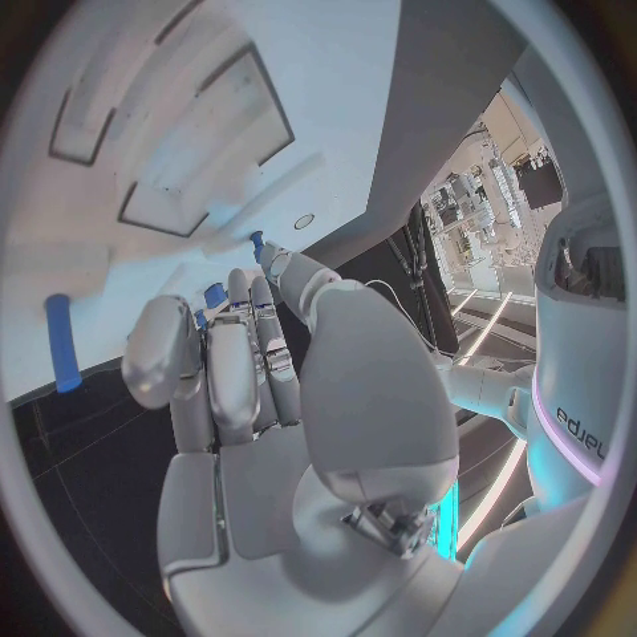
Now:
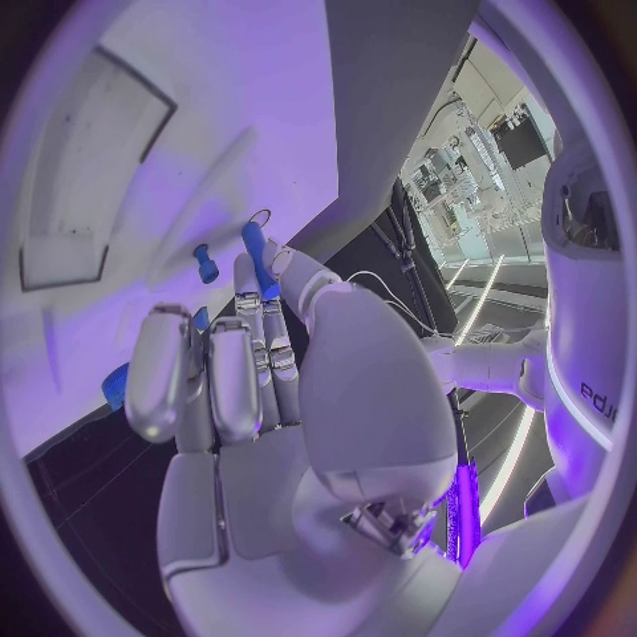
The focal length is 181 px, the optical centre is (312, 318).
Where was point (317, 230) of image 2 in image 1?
[342, 236]
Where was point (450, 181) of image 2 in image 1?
[468, 208]
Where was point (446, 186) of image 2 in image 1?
[464, 213]
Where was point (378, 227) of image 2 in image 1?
[394, 242]
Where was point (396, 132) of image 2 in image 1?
[422, 167]
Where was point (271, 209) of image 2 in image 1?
[315, 214]
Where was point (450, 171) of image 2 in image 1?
[469, 199]
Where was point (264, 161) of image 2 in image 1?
[322, 179]
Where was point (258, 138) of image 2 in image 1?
[323, 163]
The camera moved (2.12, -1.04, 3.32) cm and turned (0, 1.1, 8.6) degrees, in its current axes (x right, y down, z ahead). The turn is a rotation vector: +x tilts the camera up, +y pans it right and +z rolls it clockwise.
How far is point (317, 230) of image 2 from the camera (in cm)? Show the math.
Same point in image 1: (342, 236)
Lens distortion: too large to triangulate
Depth by eye ~ 27.8 cm
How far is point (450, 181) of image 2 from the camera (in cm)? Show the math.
Same point in image 1: (468, 208)
Lens distortion: too large to triangulate
Depth by eye ~ 194.8 cm
